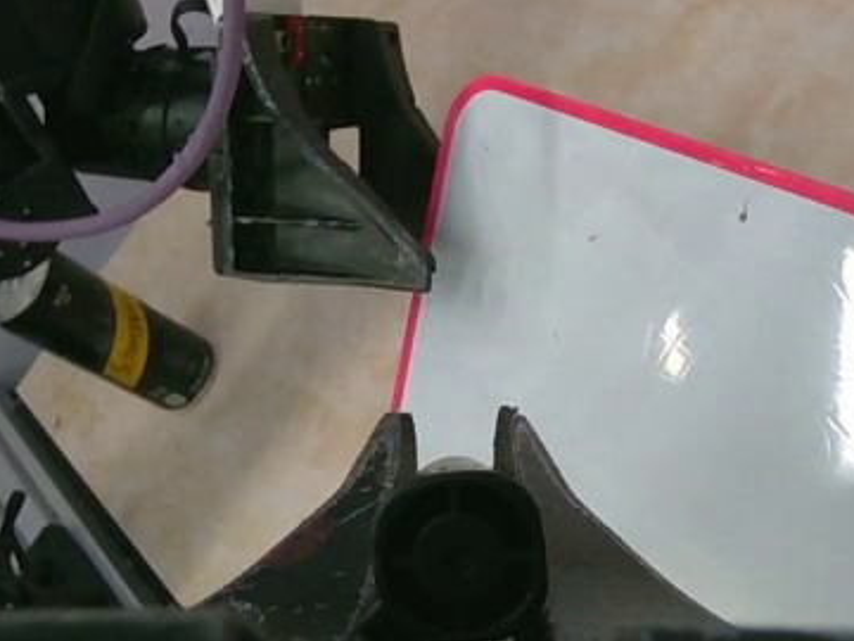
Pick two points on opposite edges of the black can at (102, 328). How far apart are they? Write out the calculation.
Real size: about 5.2 cm
Edge pixels: (81, 366), (123, 291)
Size in the image = sqrt((123 - 81)^2 + (366 - 291)^2) = 86 px
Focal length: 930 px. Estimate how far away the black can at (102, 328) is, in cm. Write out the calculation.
Distance from the camera = focal length * real size / size in the image = 930 * 5.2 / 86 = 56.2 cm
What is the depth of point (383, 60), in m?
0.42
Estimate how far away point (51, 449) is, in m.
0.72
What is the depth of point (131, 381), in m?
0.60
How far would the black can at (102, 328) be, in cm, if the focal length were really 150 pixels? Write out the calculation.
Distance from the camera = focal length * real size / size in the image = 150 * 5.2 / 86 = 9.1 cm
